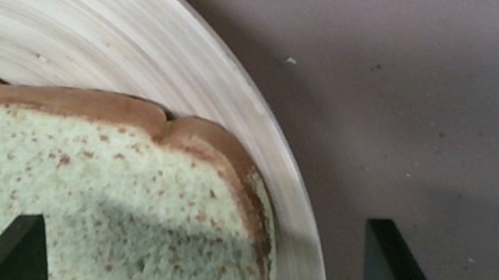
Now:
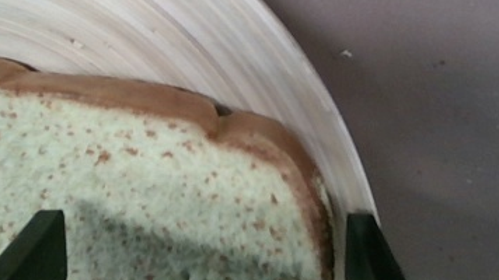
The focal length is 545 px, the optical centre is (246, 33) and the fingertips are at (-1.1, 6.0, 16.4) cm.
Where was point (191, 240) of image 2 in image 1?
[143, 233]
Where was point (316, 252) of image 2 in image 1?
[251, 241]
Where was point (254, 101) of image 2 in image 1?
[198, 106]
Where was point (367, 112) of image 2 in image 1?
[312, 113]
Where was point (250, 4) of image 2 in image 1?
[188, 21]
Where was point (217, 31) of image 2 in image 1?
[163, 45]
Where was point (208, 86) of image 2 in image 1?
[158, 93]
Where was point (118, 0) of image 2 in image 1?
[76, 19]
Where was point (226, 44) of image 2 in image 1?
[171, 56]
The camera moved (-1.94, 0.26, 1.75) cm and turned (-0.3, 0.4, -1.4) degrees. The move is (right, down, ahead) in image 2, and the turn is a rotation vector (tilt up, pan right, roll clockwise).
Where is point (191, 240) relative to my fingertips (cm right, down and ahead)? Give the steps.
In image 1: (143, 233)
Lens distortion: small
Corrected for the turn = (143, 233) rotated by (0.3, -0.4, 1.4) degrees = (134, 227)
Parallax in x = 134 - 191 = -57 px
Pixels from centre = 134 - 246 = -112 px
Depth = (focal length * move right - pixels from centre * move ahead) / parallax = (545 * (-1.94) - (-112) * 1.75) / (-57) = (-1057.3 - (-196)) / (-57) = -861.3 / (-57) = 15.1 cm
Right of the camera = (x - centre x) * depth / focal length = (191 - 246) * 15.1 / 545 = -1.5 cm
Down from the camera = (y - centre y) * depth / focal length = (240 - 33) * 15.1 / 545 = 5.7 cm
Offset = (right, down, depth) - fingertips = (-1.5, 5.7, 15.1) - (-1.1, 6.0, 16.4) = (-0.4, -0.3, -1.3) cm
Is that point where the fingertips would close? yes
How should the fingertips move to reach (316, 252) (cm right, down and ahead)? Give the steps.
In image 1: (251, 241)
Lens distortion: small
Corrected for the turn = (251, 241) rotated by (0.3, -0.4, 1.4) degrees = (242, 238)
Parallax in x = 242 - 316 = -74 px
Pixels from centre = 242 - 246 = -4 px
Depth = (focal length * move right - pixels from centre * move ahead) / parallax = (545 * (-1.94) - (-4) * 1.75) / (-74) = (-1057.3 - (-7)) / (-74) = -1050.3 / (-74) = 14.2 cm
Right of the camera = (x - centre x) * depth / focal length = (316 - 246) * 14.2 / 545 = 1.8 cm
Down from the camera = (y - centre y) * depth / focal length = (252 - 33) * 14.2 / 545 = 5.7 cm
Offset = (right, down, depth) - fingertips = (1.8, 5.7, 14.2) - (-1.1, 6.0, 16.4) = (2.9, -0.3, -2.2) cm
Is that point where the fingertips would close? maybe
